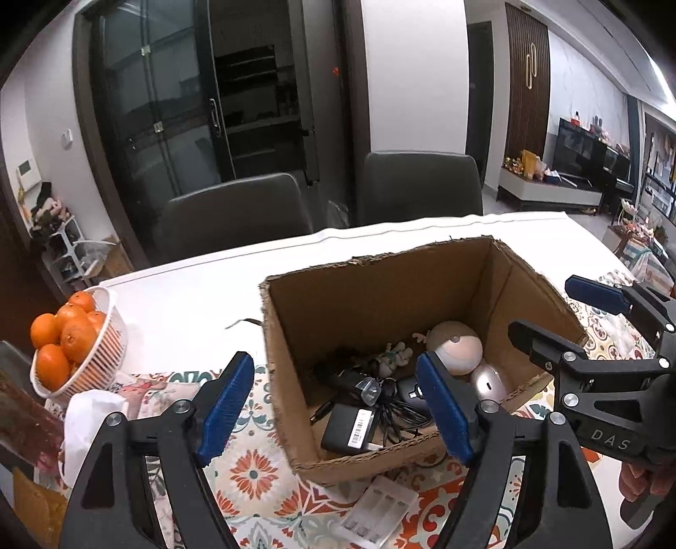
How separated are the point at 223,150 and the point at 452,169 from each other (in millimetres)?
1092

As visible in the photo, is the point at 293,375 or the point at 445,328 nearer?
the point at 293,375

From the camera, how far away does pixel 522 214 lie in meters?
0.566

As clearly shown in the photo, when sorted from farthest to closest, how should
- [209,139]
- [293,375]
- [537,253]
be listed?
1. [209,139]
2. [537,253]
3. [293,375]

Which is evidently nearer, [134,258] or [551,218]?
[551,218]

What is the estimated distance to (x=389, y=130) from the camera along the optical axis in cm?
111.2

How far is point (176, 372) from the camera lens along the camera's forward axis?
0.305 metres

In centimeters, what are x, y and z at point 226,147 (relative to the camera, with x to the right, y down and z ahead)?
(-55.3, -71.6, 110.7)

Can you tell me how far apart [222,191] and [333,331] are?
0.463m

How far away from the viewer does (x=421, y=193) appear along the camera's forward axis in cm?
67.4

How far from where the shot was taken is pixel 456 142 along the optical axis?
3.893 ft

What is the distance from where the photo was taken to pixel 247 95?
204.6cm

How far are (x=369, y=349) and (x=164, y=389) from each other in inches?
9.66

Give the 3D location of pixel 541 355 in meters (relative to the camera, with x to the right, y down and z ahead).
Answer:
(0.104, 0.035, 0.097)

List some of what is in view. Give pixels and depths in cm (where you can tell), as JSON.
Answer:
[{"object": "small flashlight", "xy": [365, 390], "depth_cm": 21.8}, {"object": "silver mouse", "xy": [488, 381], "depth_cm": 22.6}, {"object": "open cardboard box", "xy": [380, 278], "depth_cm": 22.5}, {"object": "clear plastic battery case", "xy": [376, 513]}, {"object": "barcode label", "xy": [360, 428], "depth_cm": 20.6}]

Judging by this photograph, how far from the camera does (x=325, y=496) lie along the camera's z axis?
0.191 metres

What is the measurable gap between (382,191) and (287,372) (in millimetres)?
606

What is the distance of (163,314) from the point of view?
391 mm
